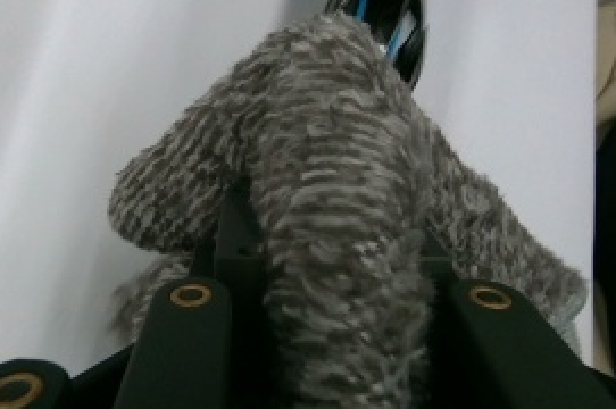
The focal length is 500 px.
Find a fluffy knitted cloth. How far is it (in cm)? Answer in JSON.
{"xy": [330, 194], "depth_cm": 7.3}
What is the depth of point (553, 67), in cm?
20.8
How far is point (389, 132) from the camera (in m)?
0.079
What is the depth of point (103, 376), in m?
0.069
